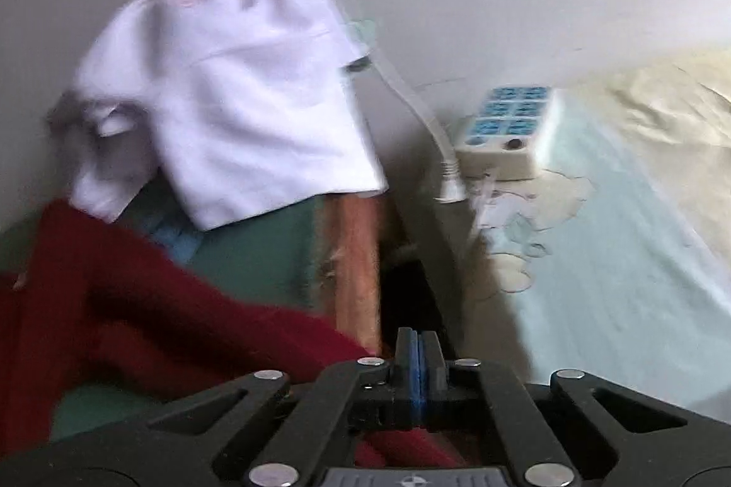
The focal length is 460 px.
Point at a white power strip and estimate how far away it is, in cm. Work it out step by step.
Location: (508, 140)
Opposite edges: (463, 126), (553, 137)
Size in the image = √((553 - 463)² + (137 - 126)²) = 91 px
True size ≈ 10.8 cm
Depth = focal length × true size / size in the image = 460 × 10.8 / 91 = 54.6 cm
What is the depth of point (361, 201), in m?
0.359
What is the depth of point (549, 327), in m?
0.348
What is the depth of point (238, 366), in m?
0.201
